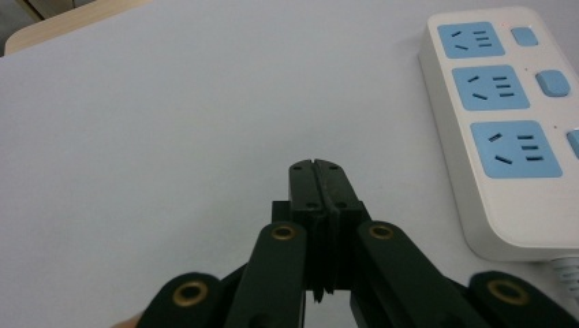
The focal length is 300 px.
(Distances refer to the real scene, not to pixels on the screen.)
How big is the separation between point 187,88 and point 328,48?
12.1 centimetres

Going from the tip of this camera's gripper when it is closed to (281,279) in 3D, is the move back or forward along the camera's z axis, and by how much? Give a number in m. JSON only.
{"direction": "back", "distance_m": 0.055}

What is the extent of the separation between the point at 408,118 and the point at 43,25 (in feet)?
1.477

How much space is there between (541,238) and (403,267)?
11.0 cm

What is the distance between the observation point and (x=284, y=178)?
19.0 cm

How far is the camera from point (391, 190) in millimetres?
177

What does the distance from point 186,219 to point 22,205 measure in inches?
5.14

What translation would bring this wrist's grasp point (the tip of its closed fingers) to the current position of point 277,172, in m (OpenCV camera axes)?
(-0.017, -0.001, 0.080)

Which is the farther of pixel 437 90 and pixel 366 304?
pixel 437 90

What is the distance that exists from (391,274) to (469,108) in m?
0.143

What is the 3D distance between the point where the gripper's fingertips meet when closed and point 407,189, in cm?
8.9

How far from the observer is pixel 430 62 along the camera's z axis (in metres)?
0.200

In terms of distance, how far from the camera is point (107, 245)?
182 mm

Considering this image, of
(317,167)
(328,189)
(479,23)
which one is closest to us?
(328,189)

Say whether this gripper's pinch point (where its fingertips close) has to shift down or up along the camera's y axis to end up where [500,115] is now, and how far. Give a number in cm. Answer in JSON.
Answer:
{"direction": "up", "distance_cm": 3.3}

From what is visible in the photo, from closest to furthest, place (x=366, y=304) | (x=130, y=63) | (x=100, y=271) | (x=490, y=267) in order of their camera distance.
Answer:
1. (x=366, y=304)
2. (x=490, y=267)
3. (x=100, y=271)
4. (x=130, y=63)

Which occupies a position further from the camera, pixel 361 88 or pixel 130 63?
pixel 130 63

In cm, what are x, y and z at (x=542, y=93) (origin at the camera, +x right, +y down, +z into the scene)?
(14.1, -3.9, 16.3)

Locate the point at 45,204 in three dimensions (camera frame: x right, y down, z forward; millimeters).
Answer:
(-172, 29, 208)

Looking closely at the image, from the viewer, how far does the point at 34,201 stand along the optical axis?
211 millimetres

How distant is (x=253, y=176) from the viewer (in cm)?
19.3

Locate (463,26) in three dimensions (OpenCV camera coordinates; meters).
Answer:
(0.118, -0.092, 0.197)

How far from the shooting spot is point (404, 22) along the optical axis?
25.0 cm

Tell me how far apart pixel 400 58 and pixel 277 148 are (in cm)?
12.2

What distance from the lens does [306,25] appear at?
0.264 metres

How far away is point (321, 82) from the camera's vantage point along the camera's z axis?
0.226 meters

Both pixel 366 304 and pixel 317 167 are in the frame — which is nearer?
pixel 366 304
